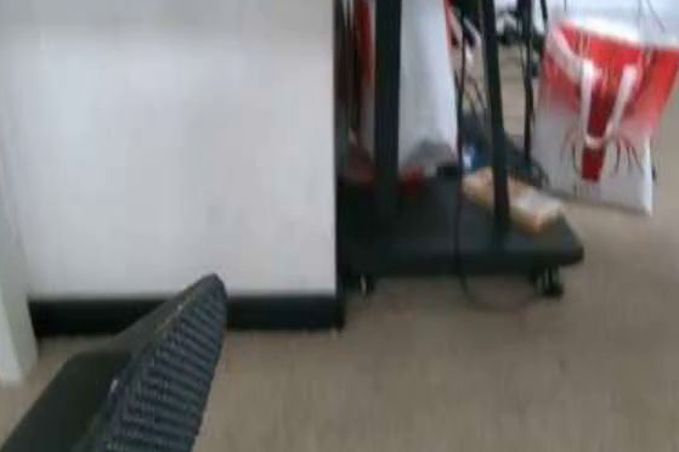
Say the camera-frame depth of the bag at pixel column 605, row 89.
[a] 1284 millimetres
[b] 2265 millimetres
a
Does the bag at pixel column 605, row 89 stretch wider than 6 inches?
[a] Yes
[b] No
a
